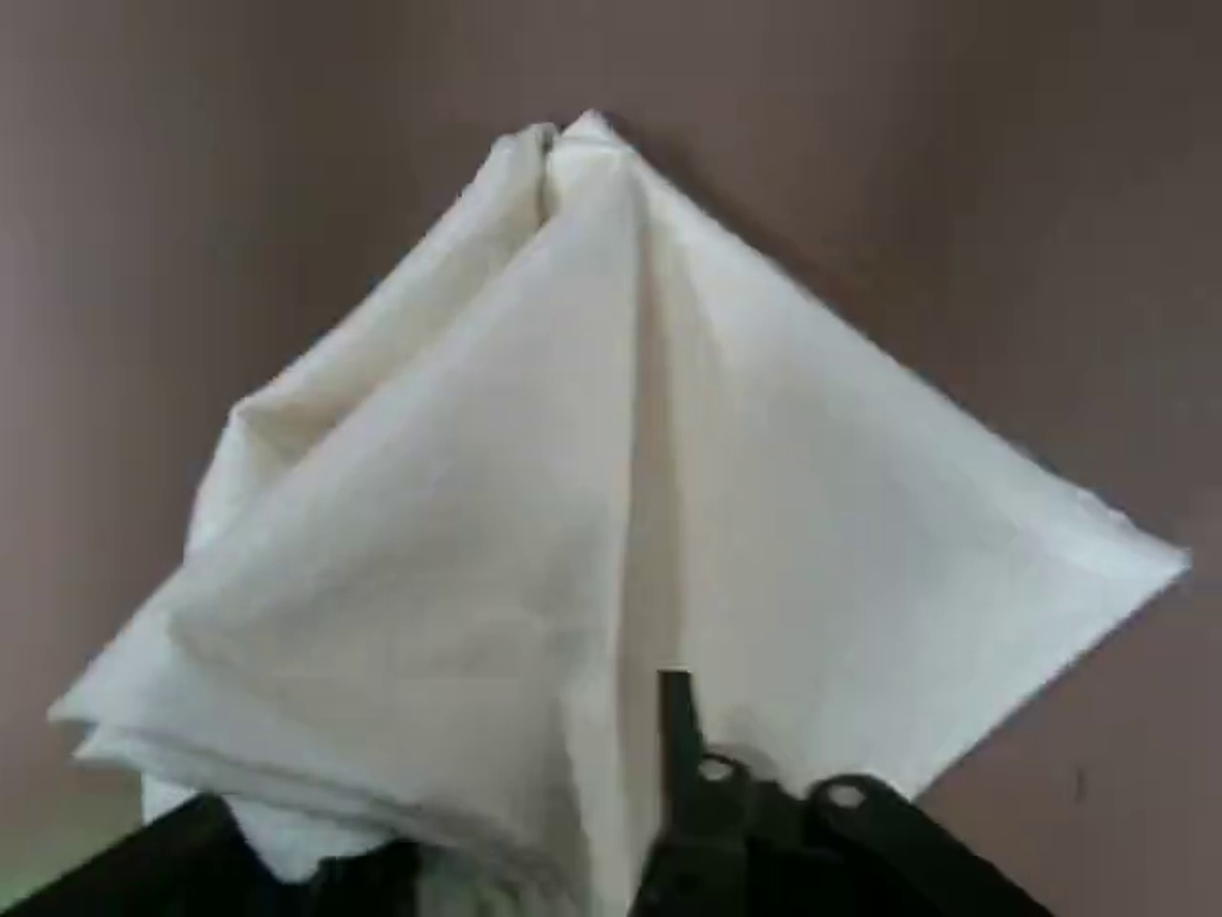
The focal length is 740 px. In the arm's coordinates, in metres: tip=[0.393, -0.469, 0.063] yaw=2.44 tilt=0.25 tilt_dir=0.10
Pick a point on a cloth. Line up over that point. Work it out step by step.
Cloth: pixel (587, 457)
Where the gripper would land: (575, 709)
Error right in the picture ~ -0.004 m
Error up in the picture ~ 0.046 m
Picture right, in the arm's axes = (cos(yaw), sin(yaw)) = (cos(2.44), sin(2.44)) = (-0.764, 0.645)
Picture up, in the arm's axes = (-sin(yaw), cos(yaw)) = (-0.645, -0.764)
Move = error right * picture right + error up * picture up = -0.004 * (-0.764, 0.645) + 0.046 * (-0.645, -0.764) = (-0.027, -0.038) m
Goal = tip + move = (0.393, -0.469) + (-0.027, -0.038) = (0.366, -0.507) m
Length of the move = sqrt((-0.027)**2 + (-0.038)**2) = 0.047 m
Already lined up (within 0.02 m)? 0.047 >= 0.02, so no
